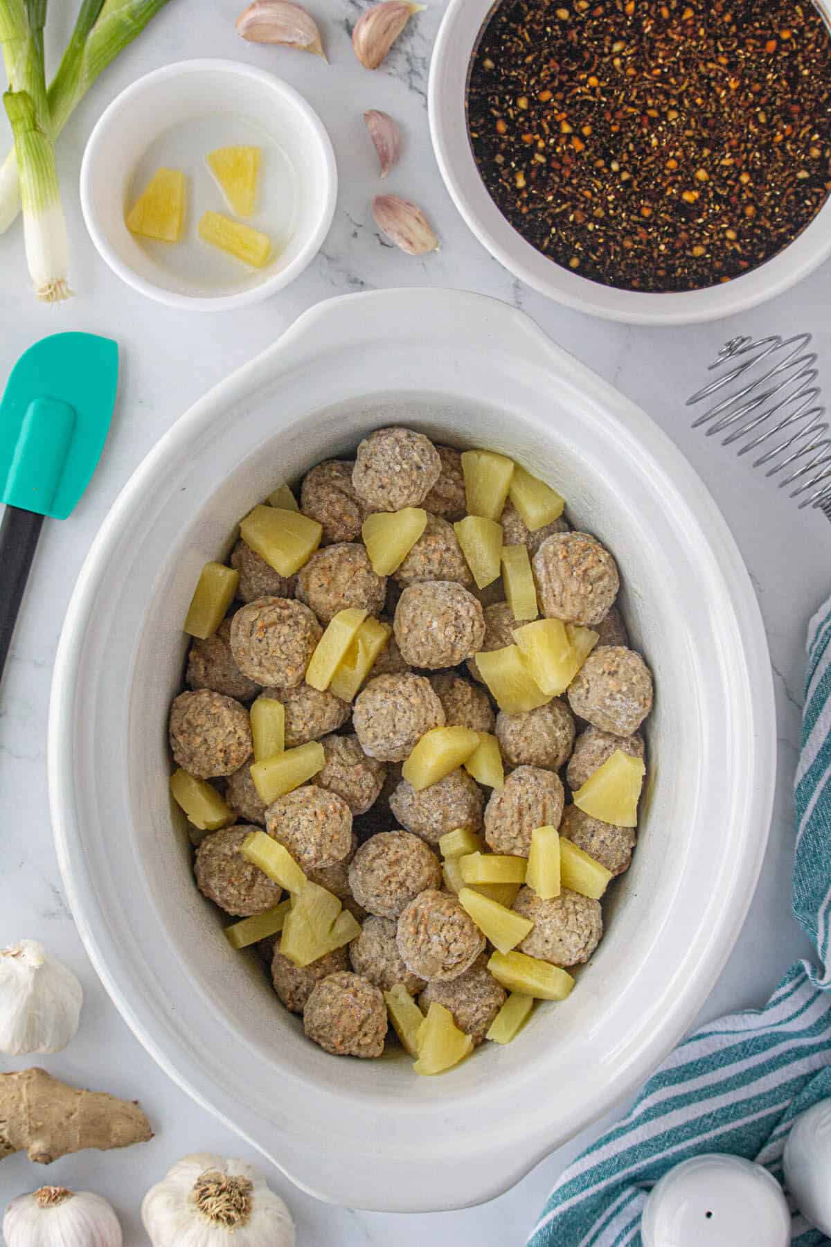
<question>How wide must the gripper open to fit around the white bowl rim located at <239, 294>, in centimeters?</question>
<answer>9.5 cm</answer>
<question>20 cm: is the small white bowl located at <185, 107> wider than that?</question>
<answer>no</answer>
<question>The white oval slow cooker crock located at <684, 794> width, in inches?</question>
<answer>9.8 in</answer>
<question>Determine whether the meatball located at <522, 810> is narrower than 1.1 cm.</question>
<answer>no</answer>
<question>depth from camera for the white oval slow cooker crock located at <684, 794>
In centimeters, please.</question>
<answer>57.0 cm</answer>
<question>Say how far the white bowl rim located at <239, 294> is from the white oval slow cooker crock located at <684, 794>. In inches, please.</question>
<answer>9.7 in</answer>
